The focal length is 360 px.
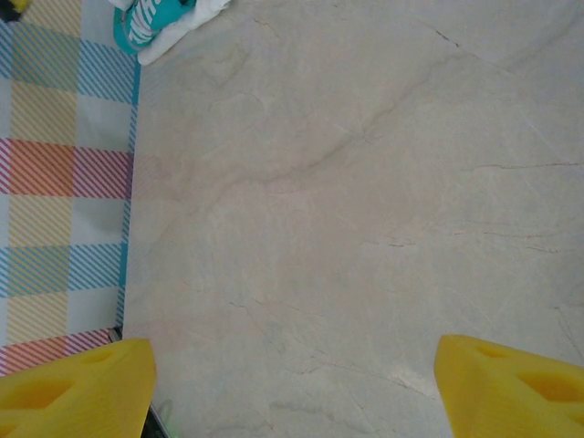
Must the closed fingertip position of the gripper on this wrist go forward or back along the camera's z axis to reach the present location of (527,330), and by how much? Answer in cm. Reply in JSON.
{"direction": "forward", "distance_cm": 6.3}

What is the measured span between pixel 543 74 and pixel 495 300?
102mm

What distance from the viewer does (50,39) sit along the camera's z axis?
55.5 cm

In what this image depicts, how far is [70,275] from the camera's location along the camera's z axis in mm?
643

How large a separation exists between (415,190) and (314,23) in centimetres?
15.1

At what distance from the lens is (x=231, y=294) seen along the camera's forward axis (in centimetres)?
34.8

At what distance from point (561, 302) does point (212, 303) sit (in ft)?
1.001

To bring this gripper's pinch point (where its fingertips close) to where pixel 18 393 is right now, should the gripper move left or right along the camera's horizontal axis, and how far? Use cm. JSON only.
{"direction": "left", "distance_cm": 5.3}

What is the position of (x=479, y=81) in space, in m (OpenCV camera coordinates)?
(0.093, -0.067, 0.172)

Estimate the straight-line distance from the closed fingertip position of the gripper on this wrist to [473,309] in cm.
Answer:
12.1

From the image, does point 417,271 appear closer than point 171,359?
Yes

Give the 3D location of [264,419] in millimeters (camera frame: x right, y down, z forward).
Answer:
(-20, 170, 305)

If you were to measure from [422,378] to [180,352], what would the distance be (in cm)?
33.1

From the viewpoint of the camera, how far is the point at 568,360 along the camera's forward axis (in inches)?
5.69

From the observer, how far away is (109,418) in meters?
0.073

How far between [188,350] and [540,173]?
39.2 centimetres

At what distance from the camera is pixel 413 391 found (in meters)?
0.197

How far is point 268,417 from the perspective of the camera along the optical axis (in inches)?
11.77

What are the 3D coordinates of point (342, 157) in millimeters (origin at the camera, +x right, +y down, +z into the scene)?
(37, -42, 239)

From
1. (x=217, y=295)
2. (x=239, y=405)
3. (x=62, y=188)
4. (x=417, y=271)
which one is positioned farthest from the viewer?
(x=62, y=188)

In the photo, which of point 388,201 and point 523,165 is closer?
point 523,165

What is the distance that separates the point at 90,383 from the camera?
68 mm

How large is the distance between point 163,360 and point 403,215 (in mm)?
409

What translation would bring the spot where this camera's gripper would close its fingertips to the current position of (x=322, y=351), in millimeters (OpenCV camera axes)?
(23, 58, 160)

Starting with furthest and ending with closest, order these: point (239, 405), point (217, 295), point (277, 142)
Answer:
1. point (217, 295)
2. point (239, 405)
3. point (277, 142)

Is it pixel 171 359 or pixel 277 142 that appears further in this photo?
pixel 171 359

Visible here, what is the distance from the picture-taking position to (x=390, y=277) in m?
0.210
